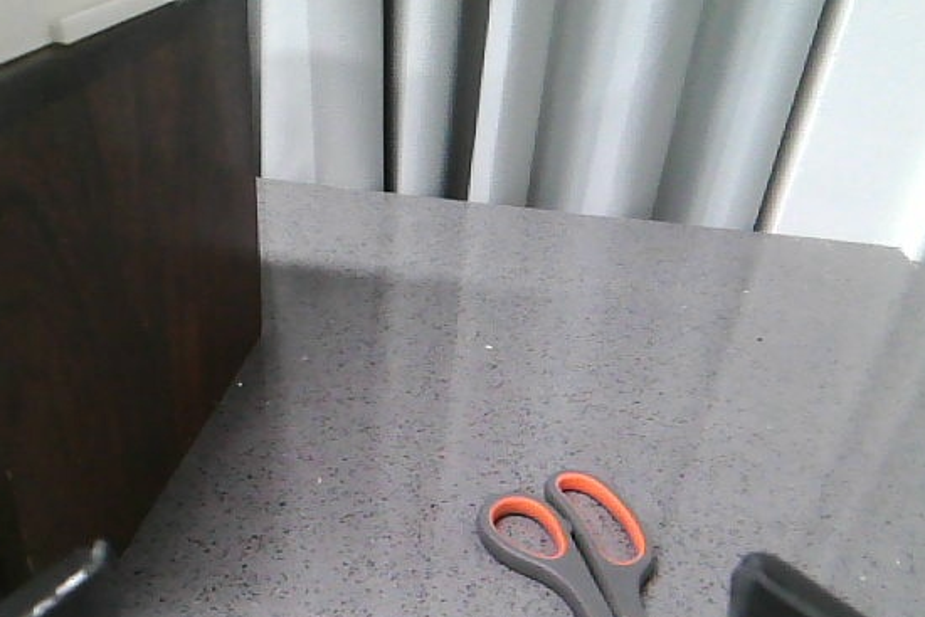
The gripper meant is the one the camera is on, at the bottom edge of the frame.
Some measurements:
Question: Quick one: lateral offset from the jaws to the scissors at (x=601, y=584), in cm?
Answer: Right by 7.4cm

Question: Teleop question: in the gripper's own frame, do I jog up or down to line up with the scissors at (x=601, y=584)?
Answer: Down

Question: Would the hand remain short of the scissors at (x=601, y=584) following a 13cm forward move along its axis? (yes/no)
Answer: Yes

